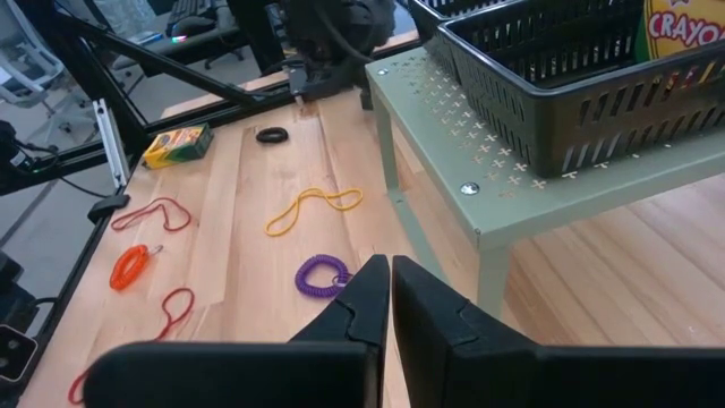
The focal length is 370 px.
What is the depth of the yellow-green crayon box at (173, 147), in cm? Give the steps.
Actual span: about 11.4 cm
Edge pixels: (144, 154), (212, 138)
Span in pixels = sqrt((212 - 144)^2 + (154 - 138)^2) = 70 px
Depth = focal length * actual span / span in pixels = 370 * 11.4 / 70 = 60.3 cm
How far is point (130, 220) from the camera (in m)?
0.514
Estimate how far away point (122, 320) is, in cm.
38.0
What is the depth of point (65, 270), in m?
0.467
